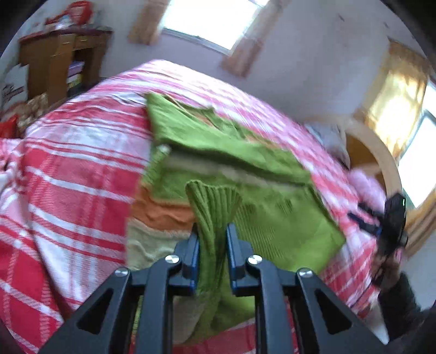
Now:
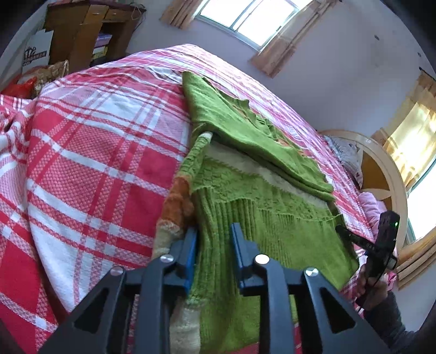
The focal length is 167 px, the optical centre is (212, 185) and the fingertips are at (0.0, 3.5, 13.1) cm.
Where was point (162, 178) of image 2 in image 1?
[129, 190]
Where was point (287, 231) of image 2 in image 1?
[255, 218]
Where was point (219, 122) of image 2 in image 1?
[178, 134]
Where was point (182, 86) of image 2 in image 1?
[146, 107]
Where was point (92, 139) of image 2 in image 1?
[73, 167]
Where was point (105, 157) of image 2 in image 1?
[84, 180]
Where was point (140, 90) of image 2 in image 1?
[108, 119]
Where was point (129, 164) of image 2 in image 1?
[103, 183]
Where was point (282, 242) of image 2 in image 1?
[254, 230]
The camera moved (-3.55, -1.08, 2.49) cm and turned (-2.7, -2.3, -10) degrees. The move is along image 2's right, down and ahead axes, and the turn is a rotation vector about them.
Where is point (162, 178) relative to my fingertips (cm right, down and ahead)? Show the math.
Same point in image 1: (129, 190)
Lens distortion: too large to triangulate
Depth ≈ 13.3 cm
Right of the camera ≈ -4.2 cm
Down from the camera ≈ -0.6 cm
Offset = (right, down, depth) − fingertips = (-4.2, -0.6, 13.3) − (0.0, 3.5, 13.1) = (-4.2, -4.1, 0.2) cm
Between the fingers? no
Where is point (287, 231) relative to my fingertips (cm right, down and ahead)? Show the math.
Same point in image 1: (255, 218)
Lens distortion: too large to triangulate
Depth ≈ 17.9 cm
Right of the camera ≈ 8.8 cm
Down from the camera ≈ 5.4 cm
Offset = (right, down, depth) − fingertips = (8.8, 5.4, 17.9) − (0.0, 3.5, 13.1) = (8.8, 1.9, 4.8) cm
Between the fingers? no
